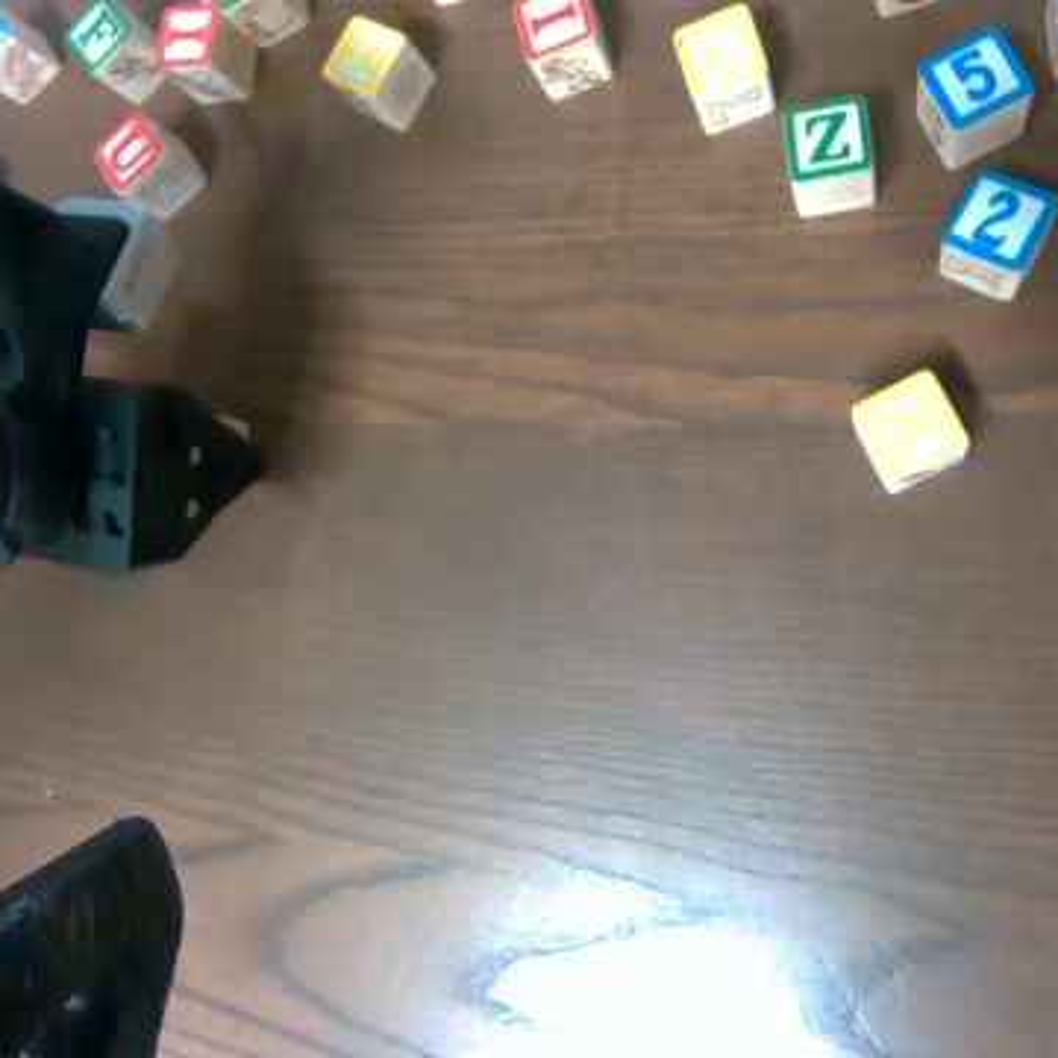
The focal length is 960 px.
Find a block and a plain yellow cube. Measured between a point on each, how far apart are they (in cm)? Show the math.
Block: pixel (1003, 218), depth ≈ 32.5 cm
Plain yellow cube: pixel (912, 430), depth ≈ 32.5 cm
Difference in the image plane ≈ 7.9 cm
Depth difference = 32.5 − 32.5 = 0.0 cm
Straight-line distance = √(difference in the image plane² + depth difference²) = √(7.9² + 0.0²) = 7.9 cm
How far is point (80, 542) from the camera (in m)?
0.33
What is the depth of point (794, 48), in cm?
38.4
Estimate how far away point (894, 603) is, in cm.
34.9
